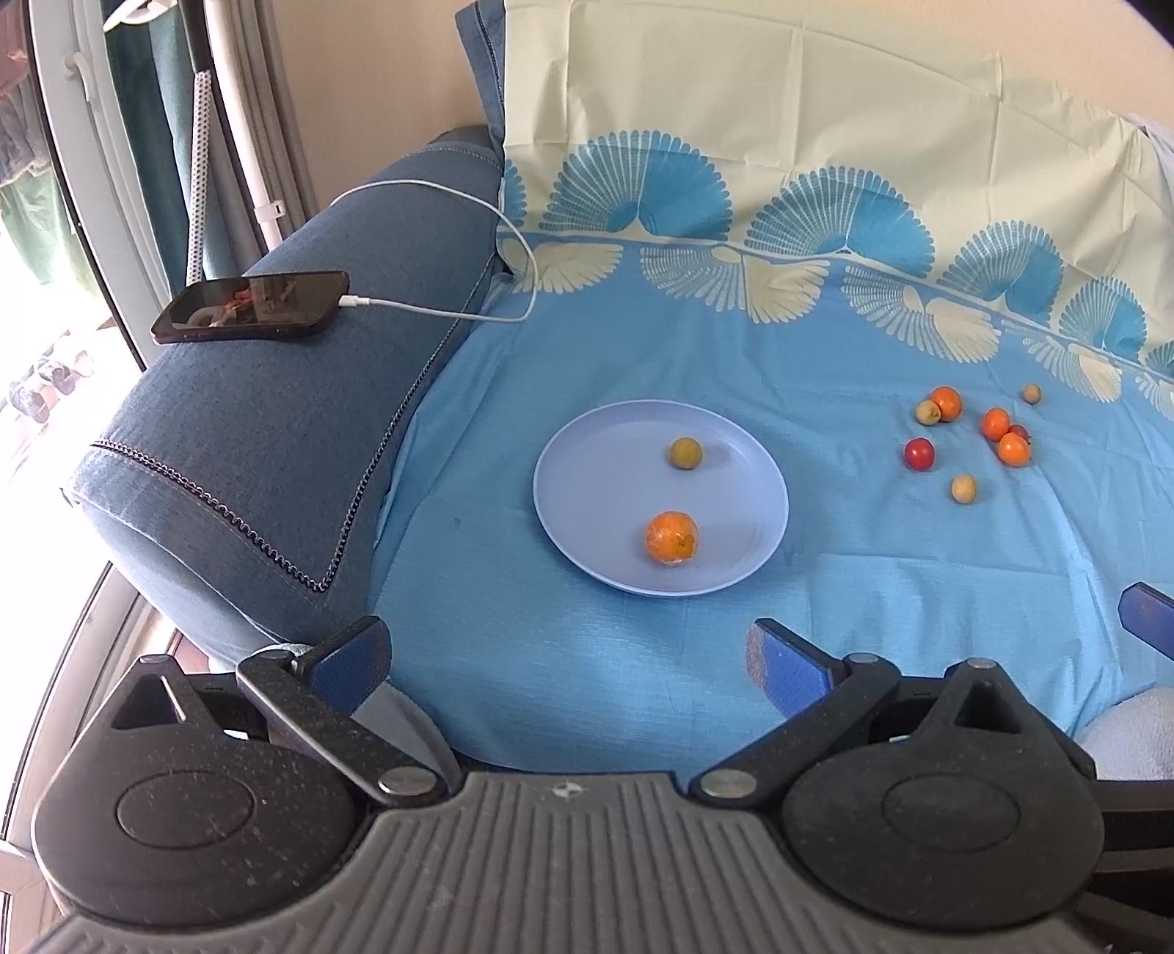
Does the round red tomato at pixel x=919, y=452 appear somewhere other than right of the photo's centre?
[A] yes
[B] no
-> [B]
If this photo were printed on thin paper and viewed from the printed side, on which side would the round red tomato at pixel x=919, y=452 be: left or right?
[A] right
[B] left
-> [A]
